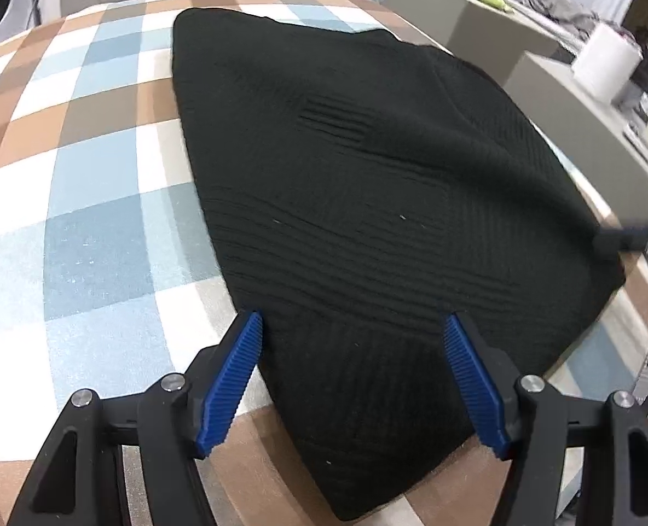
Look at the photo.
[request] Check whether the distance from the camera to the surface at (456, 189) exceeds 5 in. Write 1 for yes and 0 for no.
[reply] 1
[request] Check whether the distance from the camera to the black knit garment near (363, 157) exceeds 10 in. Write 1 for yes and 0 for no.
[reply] 0
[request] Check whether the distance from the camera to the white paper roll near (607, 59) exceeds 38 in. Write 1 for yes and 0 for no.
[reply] 0
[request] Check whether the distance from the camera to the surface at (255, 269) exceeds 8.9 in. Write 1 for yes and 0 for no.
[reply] 0
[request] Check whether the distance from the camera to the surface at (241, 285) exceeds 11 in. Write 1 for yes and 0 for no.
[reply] 0
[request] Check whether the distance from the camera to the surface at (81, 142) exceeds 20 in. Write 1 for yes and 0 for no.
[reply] 0
